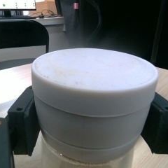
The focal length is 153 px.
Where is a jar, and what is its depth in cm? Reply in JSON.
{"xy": [94, 105], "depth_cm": 5.6}
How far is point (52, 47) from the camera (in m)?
1.75
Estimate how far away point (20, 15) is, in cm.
178.1
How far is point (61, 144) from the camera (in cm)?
7.0
